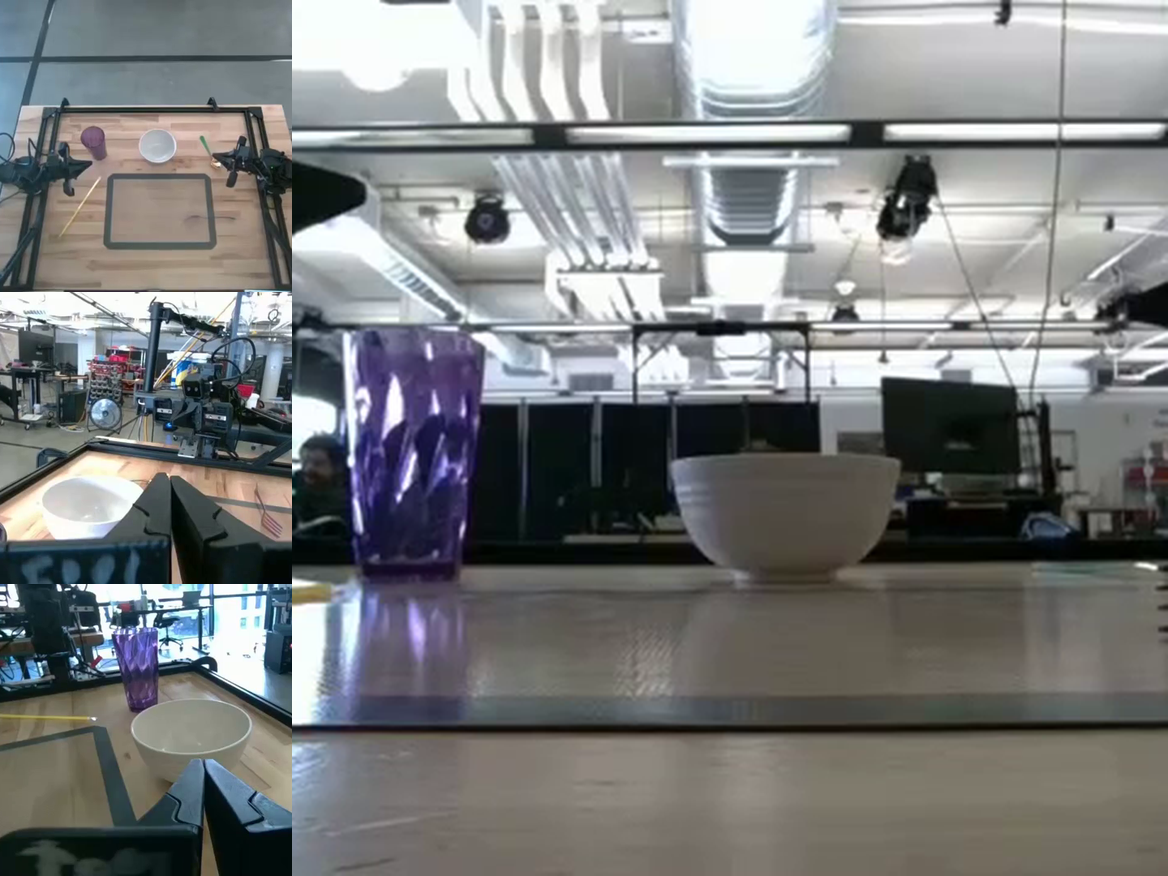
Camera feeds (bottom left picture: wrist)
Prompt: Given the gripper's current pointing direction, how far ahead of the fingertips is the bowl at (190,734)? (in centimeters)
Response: 27.1

